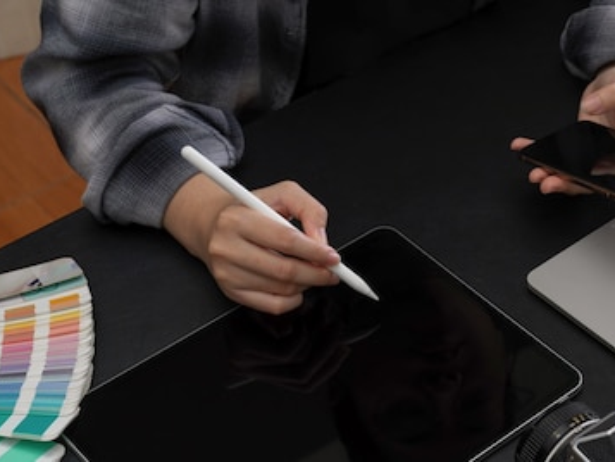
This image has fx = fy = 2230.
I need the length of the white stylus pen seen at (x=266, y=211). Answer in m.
0.17 metres
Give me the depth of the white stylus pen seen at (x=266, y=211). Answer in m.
1.54 metres
